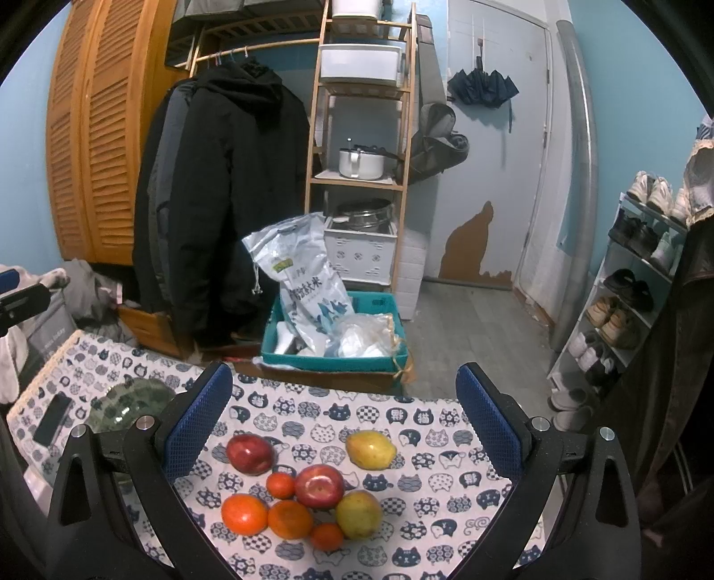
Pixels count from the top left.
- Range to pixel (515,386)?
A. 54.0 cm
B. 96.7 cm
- B. 96.7 cm
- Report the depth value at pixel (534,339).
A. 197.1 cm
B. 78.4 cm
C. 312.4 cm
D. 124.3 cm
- D. 124.3 cm
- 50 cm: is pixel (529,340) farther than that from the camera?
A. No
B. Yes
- B. Yes
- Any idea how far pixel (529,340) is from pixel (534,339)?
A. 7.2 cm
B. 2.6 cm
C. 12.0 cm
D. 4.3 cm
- D. 4.3 cm
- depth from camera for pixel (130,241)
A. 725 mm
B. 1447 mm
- A. 725 mm
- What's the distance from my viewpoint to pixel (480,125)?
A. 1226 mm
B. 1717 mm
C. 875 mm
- A. 1226 mm
